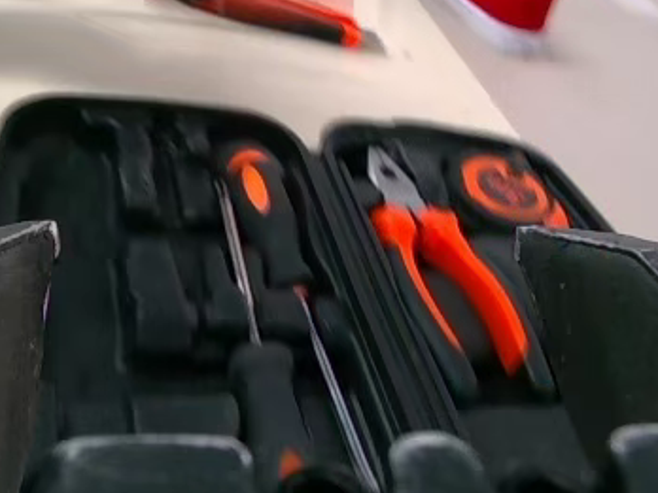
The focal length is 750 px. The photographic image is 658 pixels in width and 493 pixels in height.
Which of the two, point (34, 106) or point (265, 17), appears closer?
point (34, 106)

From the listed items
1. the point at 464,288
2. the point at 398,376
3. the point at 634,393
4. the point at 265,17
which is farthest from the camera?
the point at 265,17

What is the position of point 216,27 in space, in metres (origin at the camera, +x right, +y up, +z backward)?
(-0.077, 0.150, -0.498)

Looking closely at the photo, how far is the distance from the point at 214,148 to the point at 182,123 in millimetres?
19

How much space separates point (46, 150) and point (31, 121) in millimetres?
14

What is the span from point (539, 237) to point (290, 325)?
0.184 meters

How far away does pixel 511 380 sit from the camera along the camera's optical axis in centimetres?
29.7

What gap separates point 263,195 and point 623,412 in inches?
9.97

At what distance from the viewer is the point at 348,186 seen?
33.9 cm

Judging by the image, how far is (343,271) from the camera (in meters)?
0.301

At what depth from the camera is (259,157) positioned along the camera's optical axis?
34.7cm

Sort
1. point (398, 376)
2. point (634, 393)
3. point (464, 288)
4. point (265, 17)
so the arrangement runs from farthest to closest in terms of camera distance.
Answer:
point (265, 17)
point (464, 288)
point (398, 376)
point (634, 393)

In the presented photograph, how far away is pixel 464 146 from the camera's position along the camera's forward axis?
405 mm

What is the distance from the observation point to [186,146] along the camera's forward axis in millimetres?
335

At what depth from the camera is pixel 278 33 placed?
0.520m

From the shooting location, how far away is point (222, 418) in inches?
9.37

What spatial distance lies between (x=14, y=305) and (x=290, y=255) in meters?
0.227

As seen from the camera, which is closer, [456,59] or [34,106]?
[34,106]

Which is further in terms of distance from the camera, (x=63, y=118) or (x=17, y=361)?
(x=63, y=118)

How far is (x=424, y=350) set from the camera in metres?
0.276

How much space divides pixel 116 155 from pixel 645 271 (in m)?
0.279

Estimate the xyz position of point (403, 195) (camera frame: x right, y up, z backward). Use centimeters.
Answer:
(3.4, 2.5, -35.8)

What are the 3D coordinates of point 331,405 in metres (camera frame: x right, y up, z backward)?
(0.000, -0.055, -0.262)
